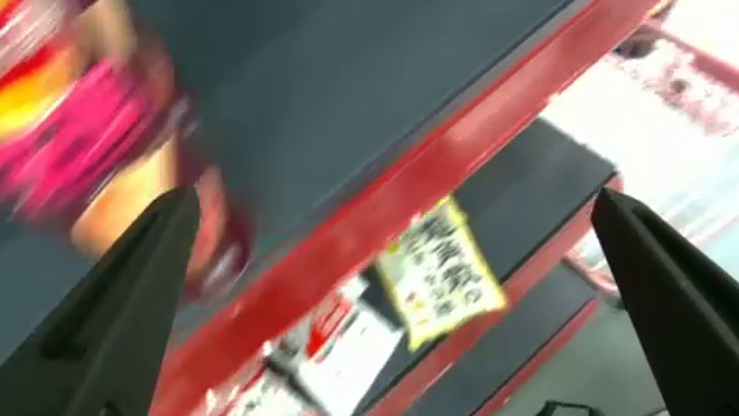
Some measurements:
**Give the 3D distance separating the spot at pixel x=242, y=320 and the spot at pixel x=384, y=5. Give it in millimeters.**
My estimate is 225 millimeters.

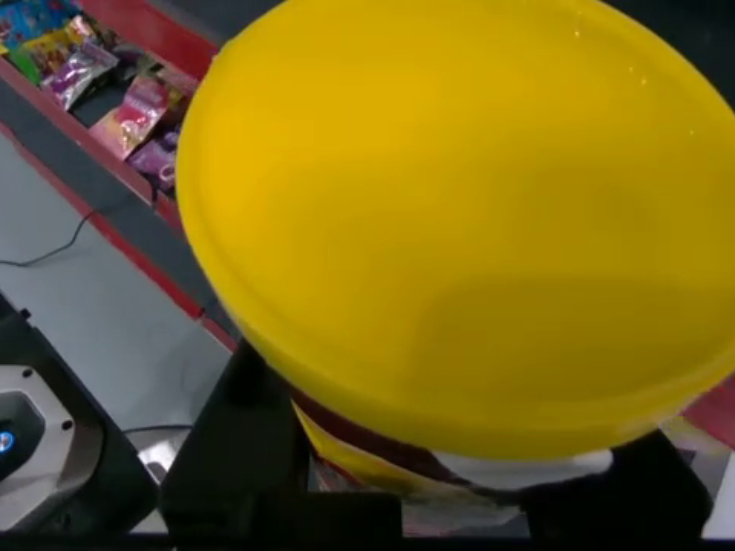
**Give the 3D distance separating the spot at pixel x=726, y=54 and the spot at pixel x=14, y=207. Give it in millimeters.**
My estimate is 1603 millimeters.

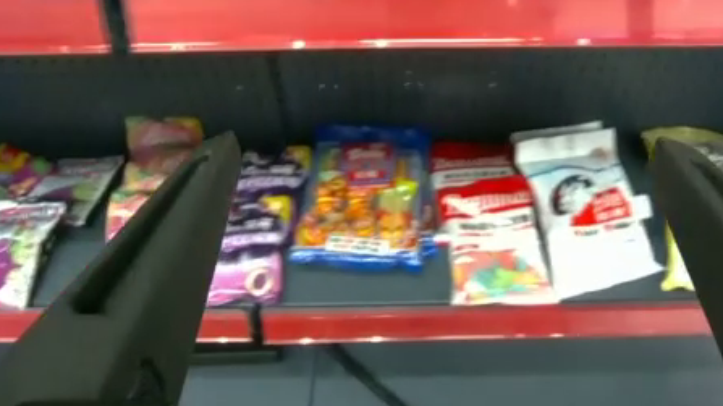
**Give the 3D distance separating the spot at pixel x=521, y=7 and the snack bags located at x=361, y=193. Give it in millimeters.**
My estimate is 412 millimeters.

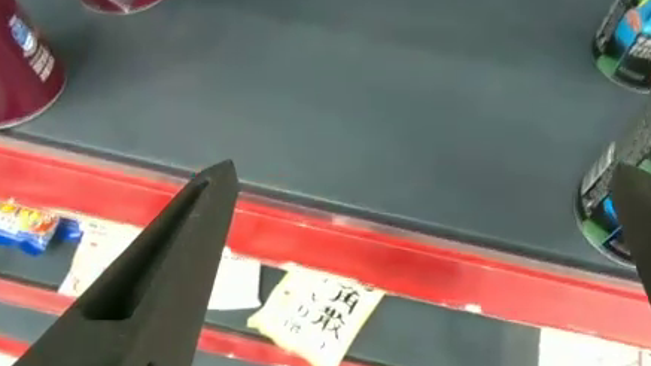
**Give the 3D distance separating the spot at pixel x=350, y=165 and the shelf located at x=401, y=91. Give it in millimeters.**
My estimate is 65 millimeters.

